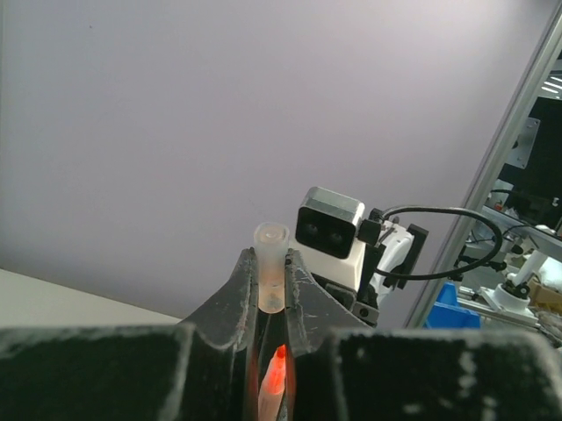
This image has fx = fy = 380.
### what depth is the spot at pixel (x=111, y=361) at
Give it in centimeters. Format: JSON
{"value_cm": 3.2}

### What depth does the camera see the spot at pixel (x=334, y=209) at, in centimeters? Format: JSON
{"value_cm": 25.3}

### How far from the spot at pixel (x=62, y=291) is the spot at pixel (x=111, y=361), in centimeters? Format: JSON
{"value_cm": 95.2}

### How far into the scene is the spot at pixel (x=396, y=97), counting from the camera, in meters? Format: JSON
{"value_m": 0.752}

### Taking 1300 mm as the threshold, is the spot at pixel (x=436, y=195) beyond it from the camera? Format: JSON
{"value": false}

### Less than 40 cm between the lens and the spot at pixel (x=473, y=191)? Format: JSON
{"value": false}

